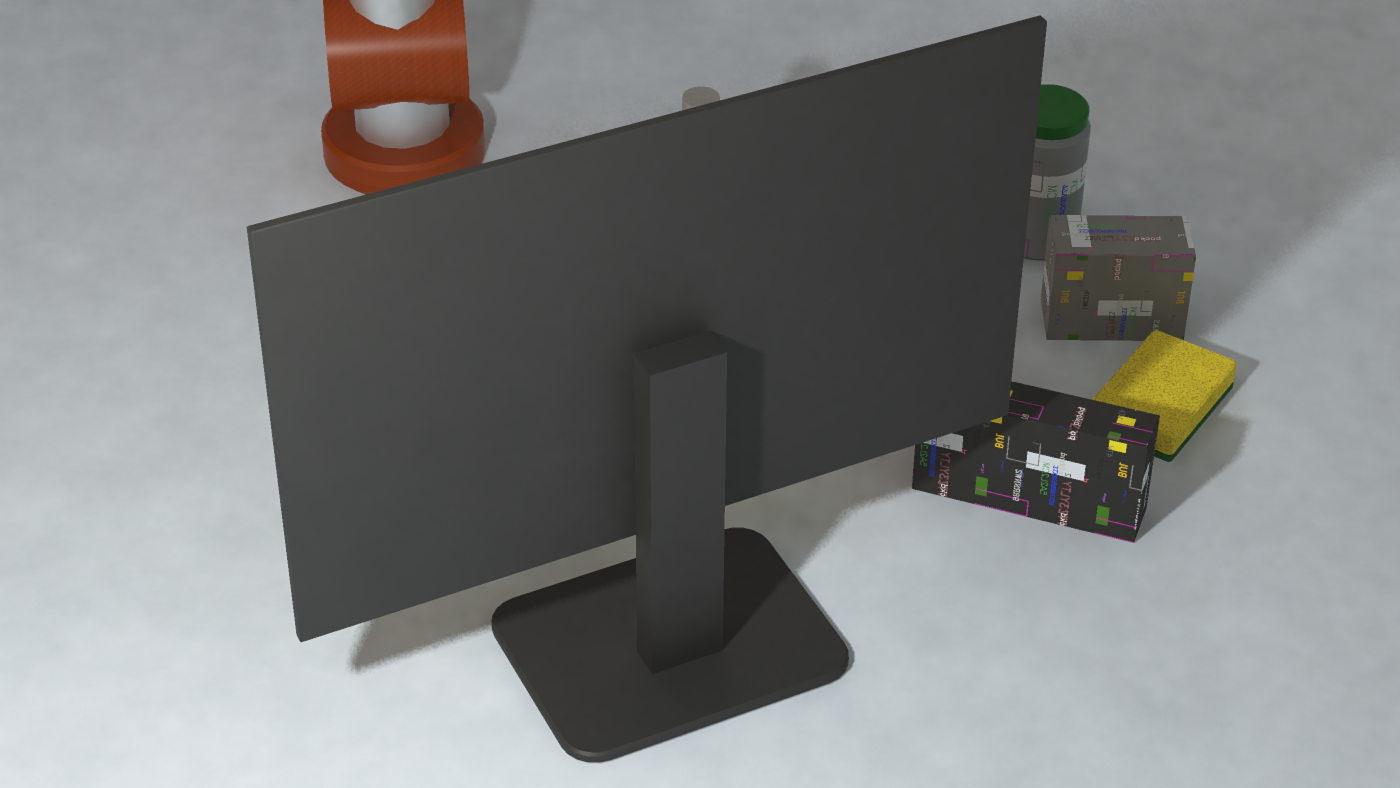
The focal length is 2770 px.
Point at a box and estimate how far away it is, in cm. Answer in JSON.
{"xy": [1049, 462], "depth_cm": 204.0}
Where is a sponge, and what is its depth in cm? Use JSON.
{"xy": [1171, 387], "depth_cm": 215.8}
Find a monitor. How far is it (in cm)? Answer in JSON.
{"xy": [647, 370], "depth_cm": 176.9}
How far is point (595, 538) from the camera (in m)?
1.870
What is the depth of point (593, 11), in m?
2.630
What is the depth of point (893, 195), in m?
1.806
